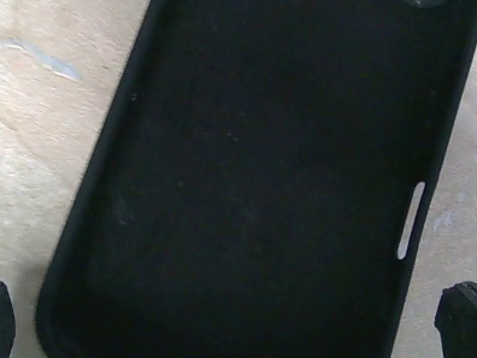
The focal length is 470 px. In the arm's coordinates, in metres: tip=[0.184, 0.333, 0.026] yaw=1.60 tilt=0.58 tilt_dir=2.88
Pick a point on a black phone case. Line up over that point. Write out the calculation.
Black phone case: at (227, 281)
Where the gripper would land: (214, 297)
Offset right in the image ≈ 0.003 m
Offset up in the image ≈ 0.004 m
Image right, in the arm's axes = (cos(yaw), sin(yaw)) = (cos(1.60), sin(1.60)) = (-0.029, 1.000)
Image up, in the arm's axes = (-sin(yaw), cos(yaw)) = (-1.000, -0.029)
Move = offset right × image right + offset up × image up = 0.003 × (-0.029, 1.000) + 0.004 × (-1.000, -0.029) = (-0.004, 0.003) m
Goal = tip + move = (0.184, 0.333) + (-0.004, 0.003) = (0.180, 0.336) m
Length of the move = √((-0.004)² + 0.003²) = 0.005 m
Lined up already (within 0.02 m)? 0.005 < 0.02, so yes
